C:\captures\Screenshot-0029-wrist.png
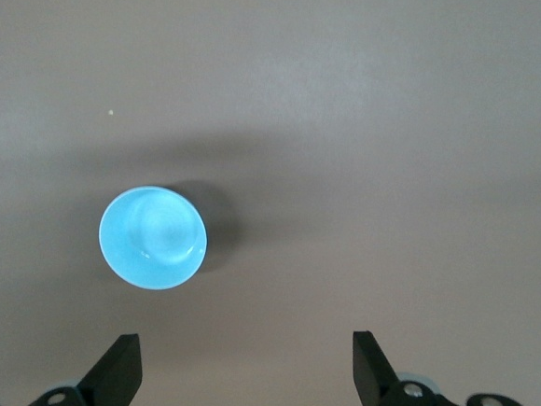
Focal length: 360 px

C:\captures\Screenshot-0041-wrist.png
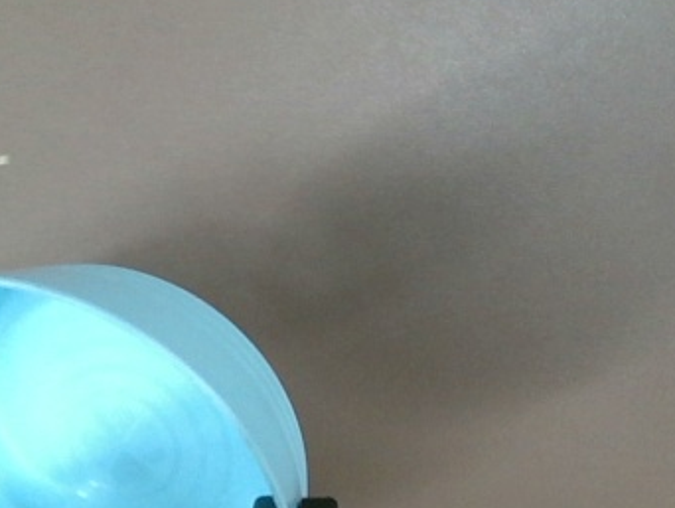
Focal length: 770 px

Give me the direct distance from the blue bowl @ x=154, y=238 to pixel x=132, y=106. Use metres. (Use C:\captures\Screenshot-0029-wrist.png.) The distance is about 0.158 metres.
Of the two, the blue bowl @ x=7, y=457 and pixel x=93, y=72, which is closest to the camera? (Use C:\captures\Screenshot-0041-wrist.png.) The blue bowl @ x=7, y=457 is closer.
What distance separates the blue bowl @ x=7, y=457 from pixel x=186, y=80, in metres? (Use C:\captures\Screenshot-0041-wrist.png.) It comes to 0.152 metres.
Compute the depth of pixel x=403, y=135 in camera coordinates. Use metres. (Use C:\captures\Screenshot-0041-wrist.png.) Close to 0.282 metres.
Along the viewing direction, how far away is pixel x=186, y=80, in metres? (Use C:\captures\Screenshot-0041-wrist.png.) Somewhere near 0.285 metres.
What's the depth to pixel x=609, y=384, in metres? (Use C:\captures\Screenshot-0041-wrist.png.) Estimated at 0.291 metres.
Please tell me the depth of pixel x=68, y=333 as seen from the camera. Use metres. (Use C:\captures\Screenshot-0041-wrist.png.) Depth: 0.179 metres.
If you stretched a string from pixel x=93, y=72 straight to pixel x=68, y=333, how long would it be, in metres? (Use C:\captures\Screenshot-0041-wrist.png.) It comes to 0.142 metres.
